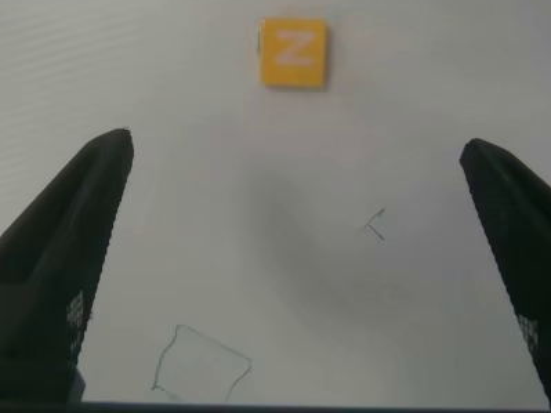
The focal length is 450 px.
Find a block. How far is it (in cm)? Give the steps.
Pixel: (290, 35)
Edges: (293, 18), (293, 87)
Size in pixels = 87 - 18 = 69 px
Actual size ≈ 3.1 cm
Distance from the camera = focal length * actual size / size in pixels = 450 * 3.1 / 69 = 20.2 cm
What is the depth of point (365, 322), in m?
0.256
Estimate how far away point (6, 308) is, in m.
0.071
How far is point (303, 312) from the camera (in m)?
0.255
